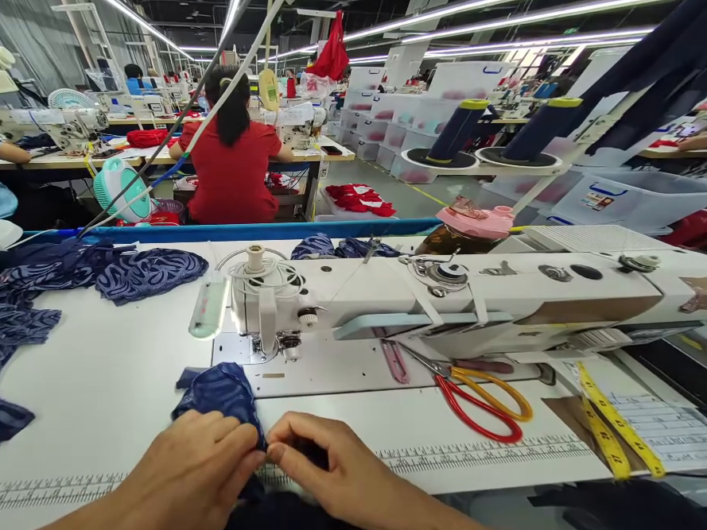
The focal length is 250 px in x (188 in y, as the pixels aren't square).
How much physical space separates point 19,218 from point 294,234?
2151 mm

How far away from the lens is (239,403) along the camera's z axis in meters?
0.261

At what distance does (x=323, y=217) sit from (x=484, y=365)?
143.7 centimetres

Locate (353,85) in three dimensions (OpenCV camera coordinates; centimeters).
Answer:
(-0.3, -323.0, 348.2)

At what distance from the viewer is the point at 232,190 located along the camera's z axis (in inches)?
35.79

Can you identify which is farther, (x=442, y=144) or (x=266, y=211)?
(x=266, y=211)

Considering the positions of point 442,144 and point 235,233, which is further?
point 235,233

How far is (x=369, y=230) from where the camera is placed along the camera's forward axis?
82.8cm

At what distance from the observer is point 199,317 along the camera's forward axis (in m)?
0.189

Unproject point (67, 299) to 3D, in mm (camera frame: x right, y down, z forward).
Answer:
(-500, 89, 312)

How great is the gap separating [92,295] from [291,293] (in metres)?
0.428

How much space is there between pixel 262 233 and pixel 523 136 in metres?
0.562

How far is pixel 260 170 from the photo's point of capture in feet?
3.018

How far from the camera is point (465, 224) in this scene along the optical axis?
528 mm

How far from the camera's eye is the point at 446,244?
605 mm

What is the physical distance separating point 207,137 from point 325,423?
3.498ft

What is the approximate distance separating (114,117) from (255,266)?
2948 mm

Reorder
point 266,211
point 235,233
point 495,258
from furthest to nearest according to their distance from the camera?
1. point 266,211
2. point 235,233
3. point 495,258

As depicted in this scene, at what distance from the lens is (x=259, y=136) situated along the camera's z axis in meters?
0.831

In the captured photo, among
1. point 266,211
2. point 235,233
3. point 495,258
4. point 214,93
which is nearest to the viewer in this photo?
point 495,258

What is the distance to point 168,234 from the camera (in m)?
0.569

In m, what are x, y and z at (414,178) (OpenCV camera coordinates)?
(0.678, -1.398, 3.434)

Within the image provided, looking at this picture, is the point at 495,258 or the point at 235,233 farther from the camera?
the point at 235,233
